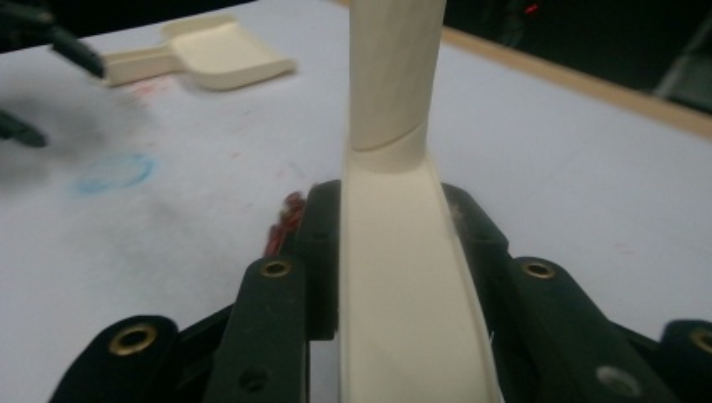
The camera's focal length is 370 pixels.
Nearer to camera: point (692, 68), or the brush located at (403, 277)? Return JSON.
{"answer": "brush located at (403, 277)"}
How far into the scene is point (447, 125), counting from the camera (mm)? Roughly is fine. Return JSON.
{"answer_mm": 324}
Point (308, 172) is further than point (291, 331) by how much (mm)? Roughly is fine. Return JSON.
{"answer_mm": 215}
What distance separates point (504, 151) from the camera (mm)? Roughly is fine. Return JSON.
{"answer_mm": 297}
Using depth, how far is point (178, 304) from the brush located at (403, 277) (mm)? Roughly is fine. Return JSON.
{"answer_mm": 158}
